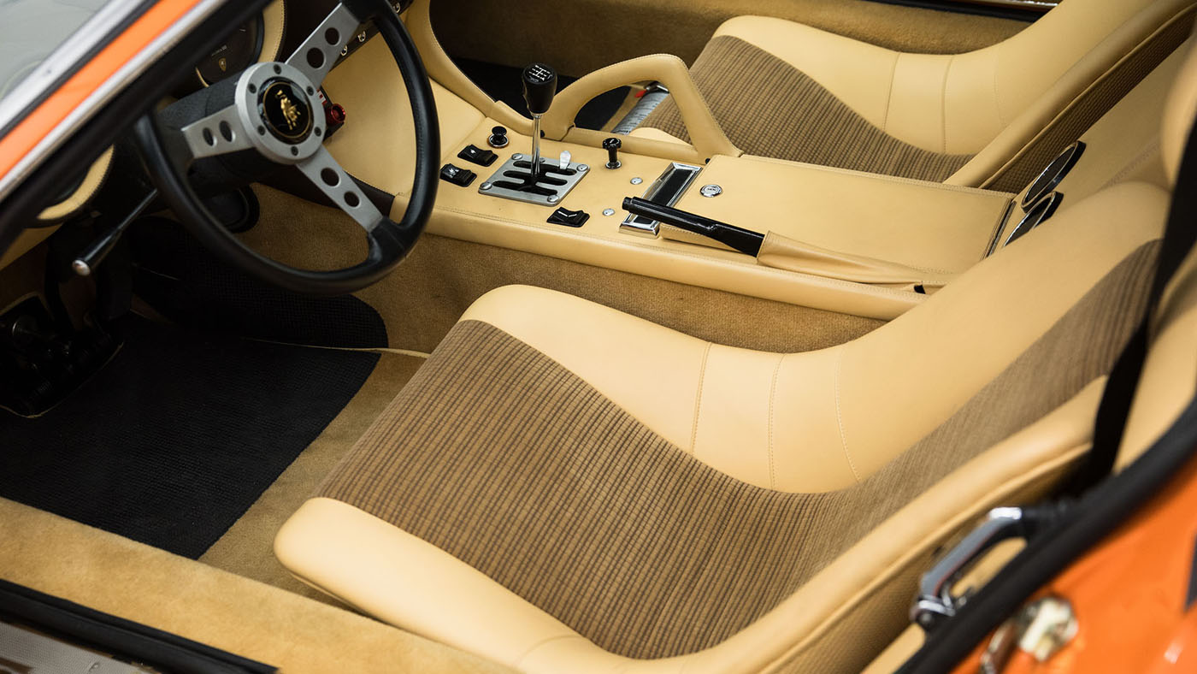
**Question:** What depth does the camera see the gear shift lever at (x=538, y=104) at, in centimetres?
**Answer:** Roughly 173.8 centimetres.

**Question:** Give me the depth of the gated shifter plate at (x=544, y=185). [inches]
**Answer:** Its depth is about 70.8 inches.

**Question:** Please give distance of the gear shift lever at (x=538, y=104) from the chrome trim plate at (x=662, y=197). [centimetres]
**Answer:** My estimate is 20.9 centimetres.

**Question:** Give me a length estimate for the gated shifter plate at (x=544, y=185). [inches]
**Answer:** My estimate is 6.0 inches.

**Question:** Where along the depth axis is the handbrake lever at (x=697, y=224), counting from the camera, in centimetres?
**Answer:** Approximately 163.8 centimetres.

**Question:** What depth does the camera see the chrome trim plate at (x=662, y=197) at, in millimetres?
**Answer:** Close to 1754 millimetres.

